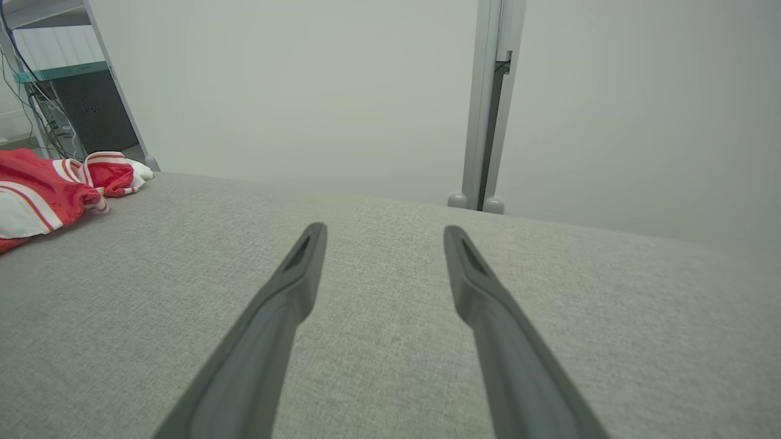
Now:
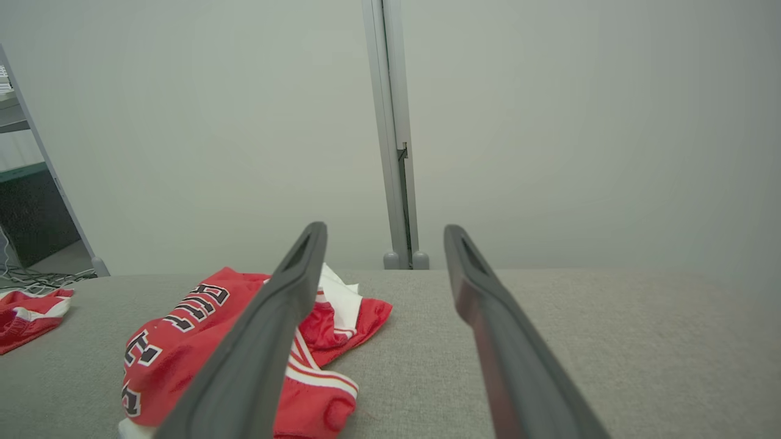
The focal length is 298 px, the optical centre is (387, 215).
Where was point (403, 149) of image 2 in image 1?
[504, 60]
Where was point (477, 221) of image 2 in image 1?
[579, 171]
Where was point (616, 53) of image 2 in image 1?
out of view
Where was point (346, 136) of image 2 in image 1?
[432, 37]
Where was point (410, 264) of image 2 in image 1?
[479, 208]
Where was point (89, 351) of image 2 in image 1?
[108, 246]
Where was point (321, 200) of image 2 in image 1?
[387, 119]
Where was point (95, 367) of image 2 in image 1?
[109, 267]
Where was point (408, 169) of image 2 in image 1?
[506, 89]
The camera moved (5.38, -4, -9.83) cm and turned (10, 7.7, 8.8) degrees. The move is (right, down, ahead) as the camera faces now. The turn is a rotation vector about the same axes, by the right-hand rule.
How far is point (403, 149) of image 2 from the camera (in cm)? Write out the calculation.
Match in image 1: (504, 60)
Lens distortion: small
With the camera's turn undone = (504, 60) rotated by (-10, -7.7, -8.8) degrees = (435, 114)
Disparity in y = 114 - 149 = -35 px
Pixels from centre = 114 - 215 = -101 px
Depth = (focal length × move down - pixels from centre × move ahead) / disparity = (298 × (-4) - (-101) × (-9.83)) / (-35) = (-1192 - 992.83) / (-35) = -2184.83 / (-35) = 62.4 cm
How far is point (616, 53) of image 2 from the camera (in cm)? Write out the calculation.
Match in image 1: out of view, so can't triangulate
Depth by eye ≈ 48.9 cm
